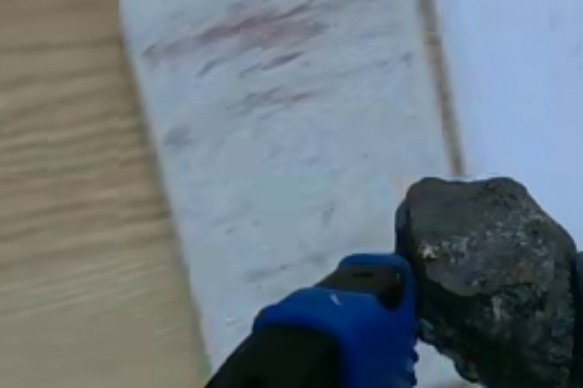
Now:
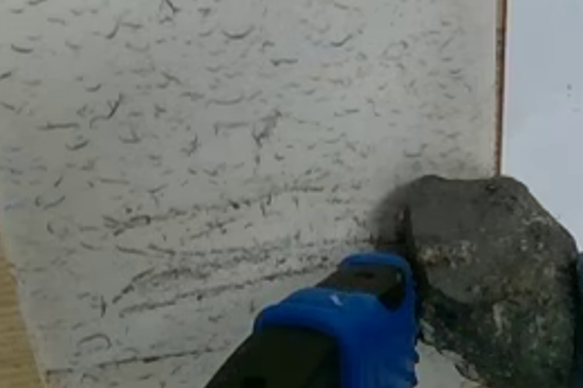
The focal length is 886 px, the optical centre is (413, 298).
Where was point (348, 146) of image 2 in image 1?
[372, 214]
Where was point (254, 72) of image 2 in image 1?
[316, 178]
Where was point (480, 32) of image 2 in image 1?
[434, 142]
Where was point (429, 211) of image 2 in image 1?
moved
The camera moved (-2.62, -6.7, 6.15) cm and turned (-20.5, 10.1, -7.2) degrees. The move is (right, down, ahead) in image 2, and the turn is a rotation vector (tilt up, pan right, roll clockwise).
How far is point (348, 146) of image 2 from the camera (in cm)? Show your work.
Match in image 1: (372, 214)
Lens distortion: small
With the camera's turn undone = (372, 214) rotated by (20.5, -10.1, 7.2) degrees = (232, -155)
Shift in y = -155 - 146 = -301 px
Pixels from centre = -155 - 298 = -453 px
Depth = (focal length · move down - pixels from centre · move ahead) / shift = (886 · (-6.7) - (-453) · 6.15) / (-301) = (-5936.2 - (-2785.95)) / (-301) = -3150.25 / (-301) = 10.5 cm
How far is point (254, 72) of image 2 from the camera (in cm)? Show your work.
Match in image 1: (316, 178)
Lens distortion: small
With the camera's turn undone = (316, 178) rotated by (20.5, -10.1, 7.2) degrees = (169, -214)
Shift in y = -214 - 72 = -286 px
Pixels from centre = -214 - 298 = -512 px
Depth = (focal length · move down - pixels from centre · move ahead) / shift = (886 · (-6.7) - (-512) · 6.15) / (-286) = (-5936.2 - (-3148.8)) / (-286) = -2787.4 / (-286) = 9.7 cm
